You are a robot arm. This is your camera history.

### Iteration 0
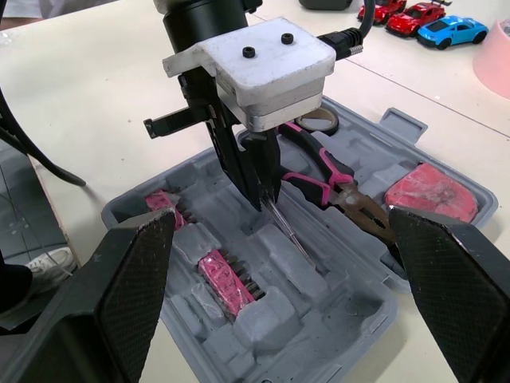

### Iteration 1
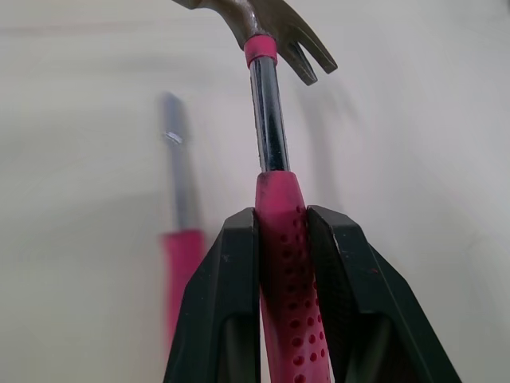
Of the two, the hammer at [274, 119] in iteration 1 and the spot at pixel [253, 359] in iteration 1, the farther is the hammer at [274, 119] in iteration 1.

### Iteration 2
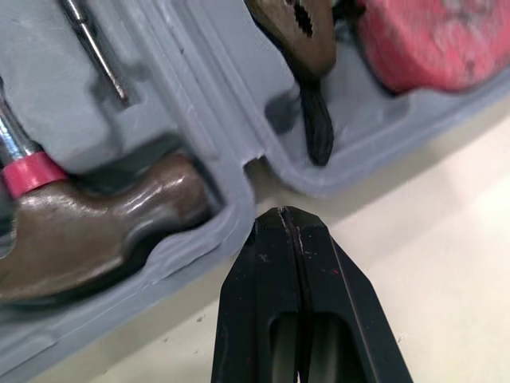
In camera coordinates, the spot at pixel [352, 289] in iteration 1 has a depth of 6 cm.
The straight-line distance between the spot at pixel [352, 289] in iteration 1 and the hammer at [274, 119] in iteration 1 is 6 cm.
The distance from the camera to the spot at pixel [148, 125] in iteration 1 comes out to 16 cm.
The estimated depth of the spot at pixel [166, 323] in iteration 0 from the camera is 20 cm.
